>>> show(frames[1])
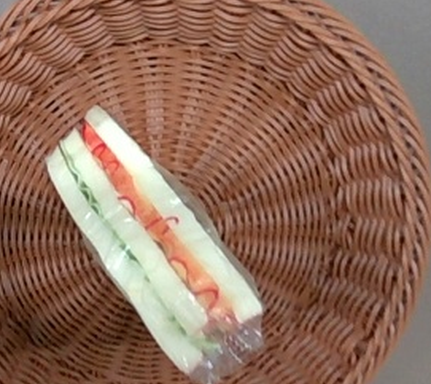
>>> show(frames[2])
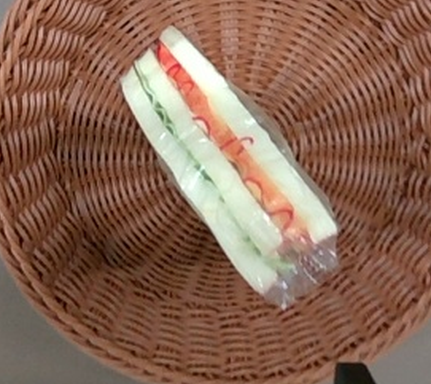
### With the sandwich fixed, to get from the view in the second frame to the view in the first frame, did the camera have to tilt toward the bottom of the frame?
no

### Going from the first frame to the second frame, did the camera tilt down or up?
down

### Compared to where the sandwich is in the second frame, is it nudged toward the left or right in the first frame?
left

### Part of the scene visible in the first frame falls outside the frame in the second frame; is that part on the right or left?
right

